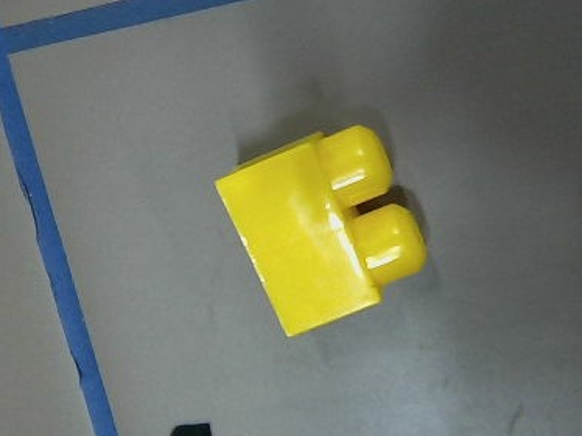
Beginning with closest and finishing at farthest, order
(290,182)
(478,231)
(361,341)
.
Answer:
(290,182) < (478,231) < (361,341)

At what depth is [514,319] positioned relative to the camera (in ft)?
0.91

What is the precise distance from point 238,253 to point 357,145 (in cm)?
7.2

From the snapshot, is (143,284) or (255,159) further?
(143,284)

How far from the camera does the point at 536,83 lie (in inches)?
9.94

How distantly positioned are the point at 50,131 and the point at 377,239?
13.6 cm

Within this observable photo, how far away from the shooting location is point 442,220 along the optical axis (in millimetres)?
272

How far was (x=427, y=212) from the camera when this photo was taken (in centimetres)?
27.3

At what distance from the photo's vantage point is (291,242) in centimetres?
25.4

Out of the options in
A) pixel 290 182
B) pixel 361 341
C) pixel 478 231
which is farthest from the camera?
pixel 361 341

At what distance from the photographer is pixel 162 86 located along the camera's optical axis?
0.28 meters

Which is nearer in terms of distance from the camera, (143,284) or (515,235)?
(515,235)

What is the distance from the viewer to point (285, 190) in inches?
9.83

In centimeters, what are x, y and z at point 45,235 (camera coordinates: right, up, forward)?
(-9.8, -0.7, 30.5)

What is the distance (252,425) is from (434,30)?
0.18m

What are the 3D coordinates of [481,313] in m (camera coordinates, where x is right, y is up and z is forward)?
(0.075, -0.038, 0.279)

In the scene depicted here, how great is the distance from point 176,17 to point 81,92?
4.8cm

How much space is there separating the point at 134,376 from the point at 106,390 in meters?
0.01

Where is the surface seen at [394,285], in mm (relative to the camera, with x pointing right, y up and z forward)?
(41, -27, 283)

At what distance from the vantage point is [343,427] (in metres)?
0.30

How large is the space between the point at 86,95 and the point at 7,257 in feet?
0.25

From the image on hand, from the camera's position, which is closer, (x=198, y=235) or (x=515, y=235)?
(x=515, y=235)

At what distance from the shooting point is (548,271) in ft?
0.89
